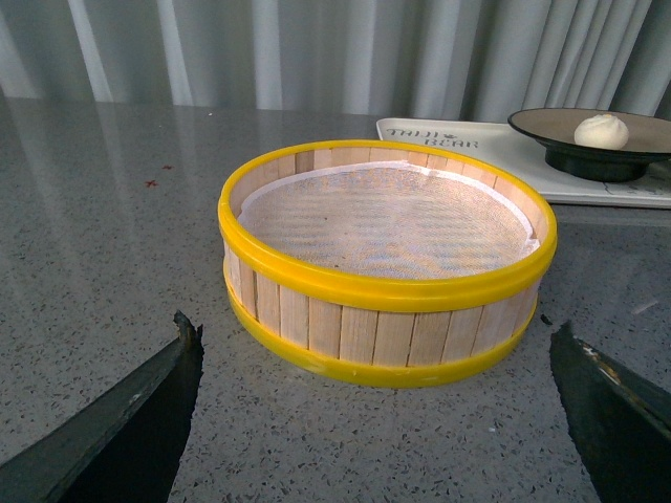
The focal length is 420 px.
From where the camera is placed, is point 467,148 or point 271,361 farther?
point 467,148

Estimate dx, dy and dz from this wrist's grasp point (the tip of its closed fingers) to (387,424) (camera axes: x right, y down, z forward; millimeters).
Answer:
(17, 59, 100)

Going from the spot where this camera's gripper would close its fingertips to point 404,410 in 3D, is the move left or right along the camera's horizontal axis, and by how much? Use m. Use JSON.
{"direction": "right", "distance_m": 0.026}

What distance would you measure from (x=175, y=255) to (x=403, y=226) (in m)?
0.18

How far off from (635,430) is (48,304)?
1.008 ft

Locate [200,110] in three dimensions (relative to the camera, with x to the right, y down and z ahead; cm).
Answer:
(-23.6, -25.9, 73.4)

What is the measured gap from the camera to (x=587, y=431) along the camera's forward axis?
0.09m

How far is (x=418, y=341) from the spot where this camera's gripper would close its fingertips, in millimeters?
110

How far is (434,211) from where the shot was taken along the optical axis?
342mm

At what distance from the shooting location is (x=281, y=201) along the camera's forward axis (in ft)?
1.10

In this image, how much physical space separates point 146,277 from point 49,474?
10.14 inches

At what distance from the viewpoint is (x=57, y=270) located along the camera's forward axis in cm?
30.0

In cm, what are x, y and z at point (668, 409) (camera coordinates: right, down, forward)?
(5.8, 2.6, 7.2)

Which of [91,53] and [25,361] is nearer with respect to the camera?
[25,361]

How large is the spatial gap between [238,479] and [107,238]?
248 millimetres

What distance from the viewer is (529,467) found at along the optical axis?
18.5cm

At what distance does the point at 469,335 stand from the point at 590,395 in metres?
0.13

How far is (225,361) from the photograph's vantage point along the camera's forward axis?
9.17 inches

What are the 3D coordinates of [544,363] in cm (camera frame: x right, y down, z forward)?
(12.2, 6.1, 24.3)

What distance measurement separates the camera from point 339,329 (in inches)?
8.12

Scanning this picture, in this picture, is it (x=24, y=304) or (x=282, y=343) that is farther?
(x=24, y=304)

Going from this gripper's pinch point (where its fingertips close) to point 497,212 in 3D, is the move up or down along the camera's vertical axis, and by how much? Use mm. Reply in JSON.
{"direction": "up", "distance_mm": 57}

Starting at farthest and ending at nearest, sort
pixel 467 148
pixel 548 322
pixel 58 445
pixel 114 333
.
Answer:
pixel 467 148, pixel 548 322, pixel 114 333, pixel 58 445

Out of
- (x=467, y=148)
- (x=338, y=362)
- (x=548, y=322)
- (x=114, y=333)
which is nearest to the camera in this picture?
(x=338, y=362)

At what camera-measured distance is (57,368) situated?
0.731 feet

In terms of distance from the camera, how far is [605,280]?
0.32 m

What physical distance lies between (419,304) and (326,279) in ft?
0.15
